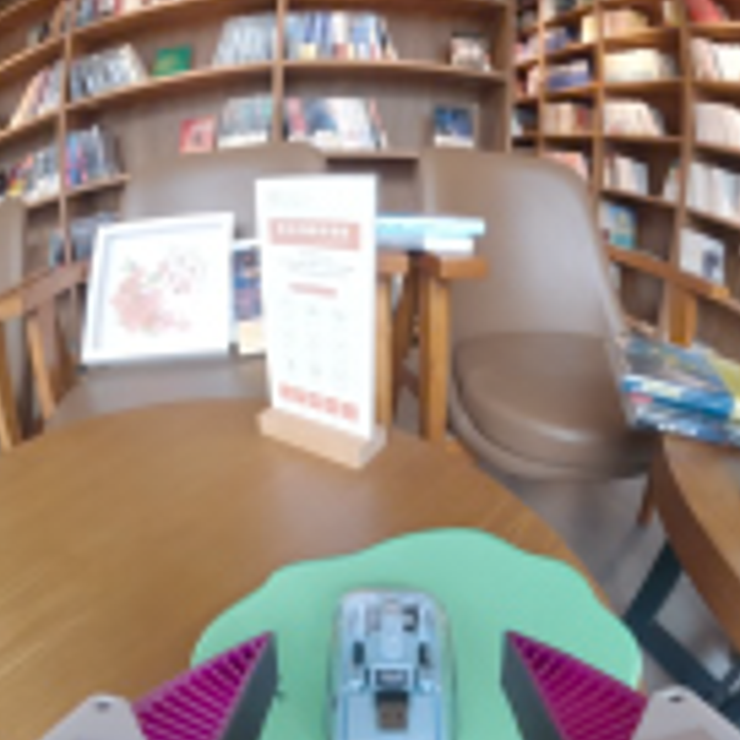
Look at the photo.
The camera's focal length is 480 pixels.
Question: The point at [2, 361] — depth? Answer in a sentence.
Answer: The distance from the camera to the point at [2, 361] is 66.3 cm.

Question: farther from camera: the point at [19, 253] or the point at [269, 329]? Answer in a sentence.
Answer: Between the point at [19, 253] and the point at [269, 329], the object deeper in the scene is the point at [19, 253].

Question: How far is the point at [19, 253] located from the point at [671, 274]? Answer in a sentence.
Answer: The actual distance between the point at [19, 253] and the point at [671, 274] is close to 145.4 cm.

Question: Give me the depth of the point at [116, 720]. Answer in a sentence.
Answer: Seen from the camera, the point at [116, 720] lies at a depth of 7.5 cm.

